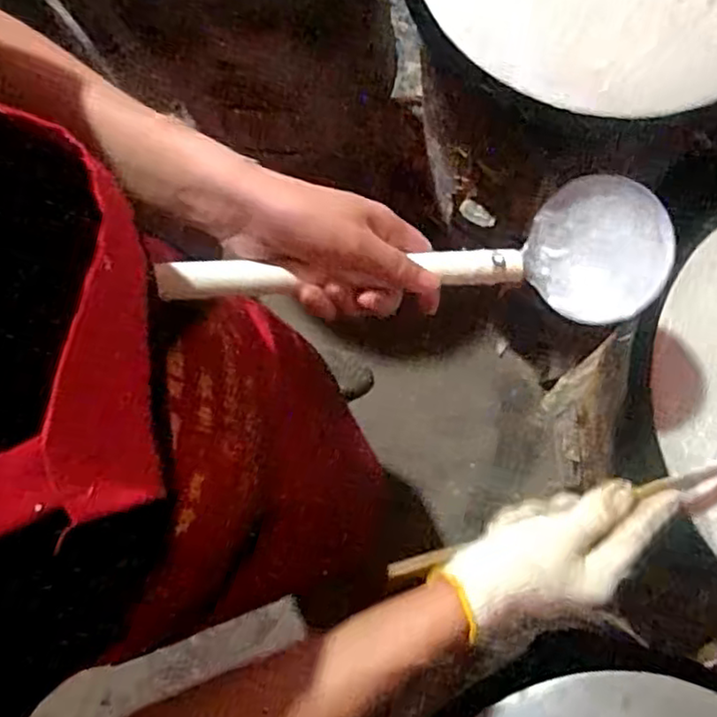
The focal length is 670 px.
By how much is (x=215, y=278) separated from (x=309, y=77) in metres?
0.732

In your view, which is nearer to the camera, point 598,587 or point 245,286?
point 245,286

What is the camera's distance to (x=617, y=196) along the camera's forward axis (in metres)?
0.421

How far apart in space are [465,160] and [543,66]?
0.238 metres

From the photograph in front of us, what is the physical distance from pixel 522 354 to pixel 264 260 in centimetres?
101.7

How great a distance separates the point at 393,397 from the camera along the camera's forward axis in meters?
1.376

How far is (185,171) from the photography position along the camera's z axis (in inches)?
14.57

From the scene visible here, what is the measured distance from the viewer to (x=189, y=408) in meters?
0.438

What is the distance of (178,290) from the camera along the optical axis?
0.384m

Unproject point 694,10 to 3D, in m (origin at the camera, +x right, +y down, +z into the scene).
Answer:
(0.307, -0.320, 0.550)

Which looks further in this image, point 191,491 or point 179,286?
point 191,491

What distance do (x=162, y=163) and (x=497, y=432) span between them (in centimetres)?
106.5

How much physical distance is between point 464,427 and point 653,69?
892 millimetres

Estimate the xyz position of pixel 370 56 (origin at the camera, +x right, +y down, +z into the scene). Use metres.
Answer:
(0.021, -0.463, 0.989)

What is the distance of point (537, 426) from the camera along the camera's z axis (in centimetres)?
131.2

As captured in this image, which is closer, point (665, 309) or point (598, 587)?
point (598, 587)

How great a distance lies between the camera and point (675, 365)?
0.514 metres

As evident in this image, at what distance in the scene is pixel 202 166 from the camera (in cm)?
36.9

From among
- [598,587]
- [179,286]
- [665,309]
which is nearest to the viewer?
[179,286]

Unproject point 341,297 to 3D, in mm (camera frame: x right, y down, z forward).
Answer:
(-8, -37, 394)

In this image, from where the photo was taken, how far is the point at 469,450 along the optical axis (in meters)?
1.337

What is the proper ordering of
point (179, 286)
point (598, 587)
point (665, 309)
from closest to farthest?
1. point (179, 286)
2. point (598, 587)
3. point (665, 309)

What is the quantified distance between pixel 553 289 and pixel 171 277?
240mm
